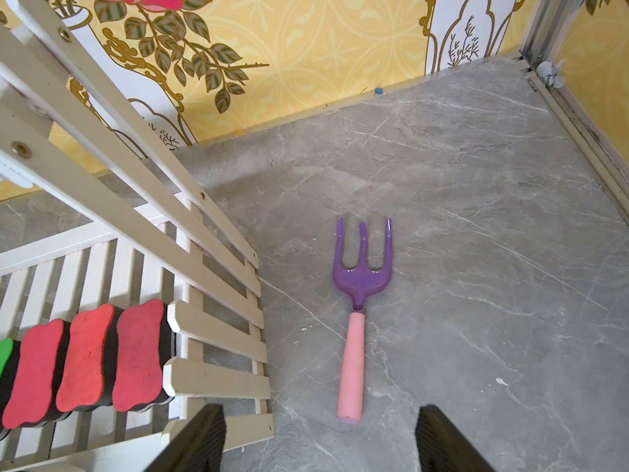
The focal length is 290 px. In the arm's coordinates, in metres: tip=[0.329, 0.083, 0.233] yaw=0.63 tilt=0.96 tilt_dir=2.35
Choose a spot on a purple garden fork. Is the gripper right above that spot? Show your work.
Purple garden fork: pixel (361, 282)
Where the gripper would land: (361, 419)
Offset right in the picture ≈ 0.008 m
Offset up in the picture ≈ 0.135 m
Picture right, in the arm's axes = (cos(yaw), sin(yaw)) = (cos(0.63), sin(0.63)) = (0.808, 0.589)
Picture up, in the arm's axes = (-sin(yaw), cos(yaw)) = (-0.589, 0.808)
Move = offset right · picture right + offset up · picture up = 0.008 · (0.808, 0.589) + 0.135 · (-0.589, 0.808) = (-0.073, 0.114) m
Target = tip + move = (0.329, 0.083) + (-0.073, 0.114) = (0.256, 0.197) m
Distance to move = √((-0.073)² + 0.114²) = 0.135 m
Lined up (within 0.02 m)? 0.135 ≥ 0.02, so no
